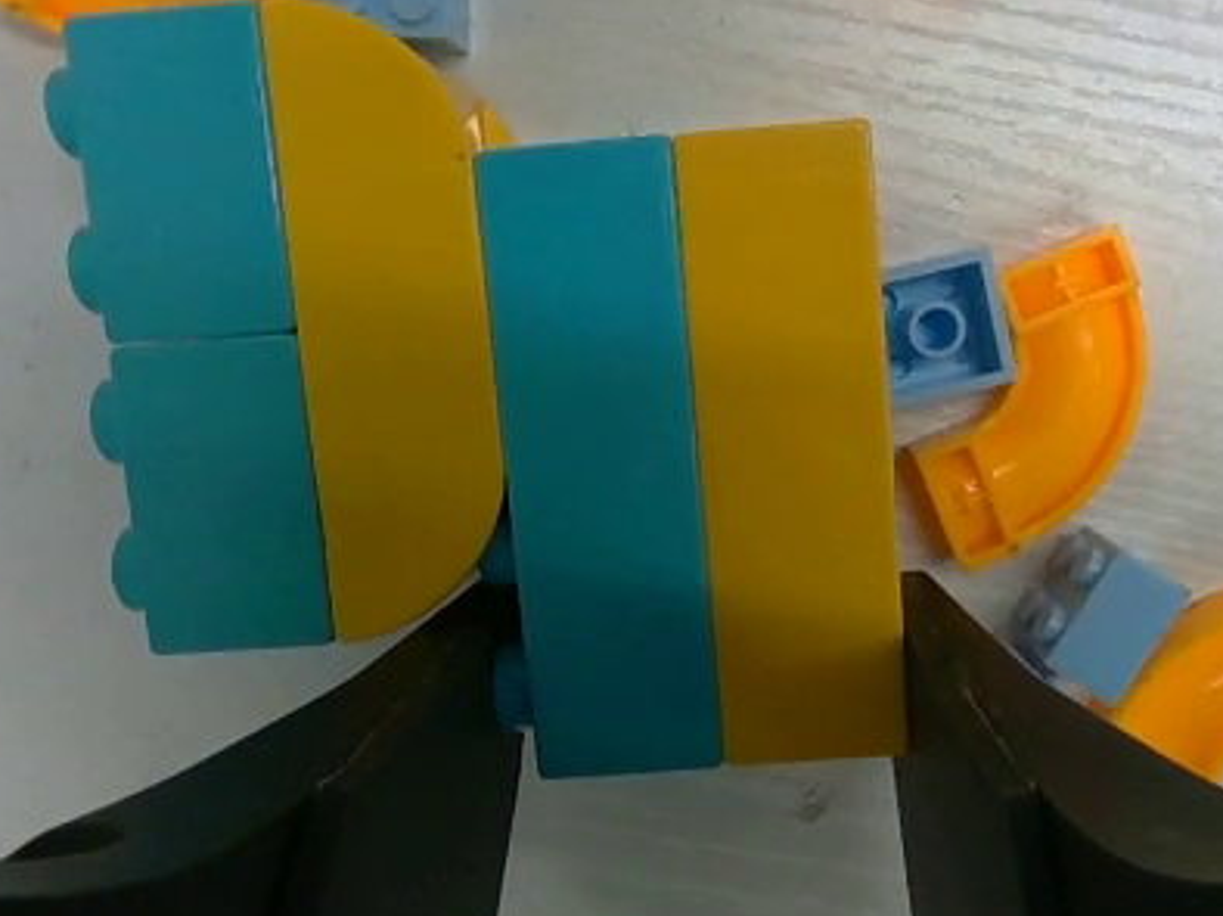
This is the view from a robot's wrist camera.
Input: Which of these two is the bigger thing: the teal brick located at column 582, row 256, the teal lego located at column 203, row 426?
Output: The teal brick.
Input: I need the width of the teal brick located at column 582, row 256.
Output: Approx. 2 cm.
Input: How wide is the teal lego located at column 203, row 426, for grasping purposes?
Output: Approx. 2 cm.
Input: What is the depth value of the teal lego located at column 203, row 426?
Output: Approx. 12 cm.
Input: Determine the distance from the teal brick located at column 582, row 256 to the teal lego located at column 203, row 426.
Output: Approx. 4 cm.
